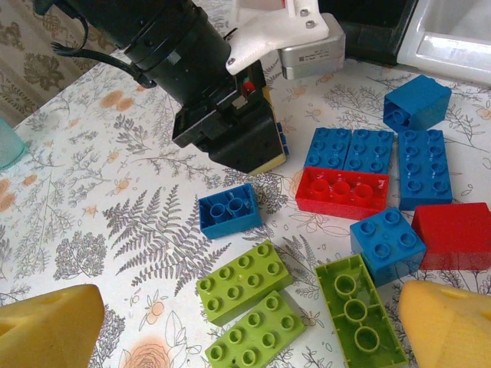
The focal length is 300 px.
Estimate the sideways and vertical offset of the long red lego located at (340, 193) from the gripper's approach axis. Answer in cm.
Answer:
Move 7.1 centimetres right and 3.3 centimetres down.
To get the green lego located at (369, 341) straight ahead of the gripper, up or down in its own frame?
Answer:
Move down.
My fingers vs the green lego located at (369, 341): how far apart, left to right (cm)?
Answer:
I'd say 6.9 centimetres right.
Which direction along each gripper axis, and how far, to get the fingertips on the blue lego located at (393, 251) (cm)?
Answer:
Move 8.4 centimetres right, 3.7 centimetres down and 7.0 centimetres forward.
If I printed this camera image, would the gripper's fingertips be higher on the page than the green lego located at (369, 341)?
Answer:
Yes.
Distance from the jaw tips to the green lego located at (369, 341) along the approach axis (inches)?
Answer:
I'd say 1.8 inches.
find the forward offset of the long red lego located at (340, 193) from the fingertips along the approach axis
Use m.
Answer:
0.136 metres in the pointing direction.
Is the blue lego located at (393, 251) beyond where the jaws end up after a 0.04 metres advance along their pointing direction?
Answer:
yes
